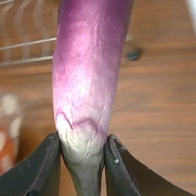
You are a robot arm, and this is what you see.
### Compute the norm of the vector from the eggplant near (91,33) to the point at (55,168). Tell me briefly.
Close to 2.5 inches.

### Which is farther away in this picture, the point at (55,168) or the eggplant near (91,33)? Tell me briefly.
The eggplant near (91,33).

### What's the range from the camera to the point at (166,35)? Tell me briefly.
Roughly 15.9 inches from the viewpoint.

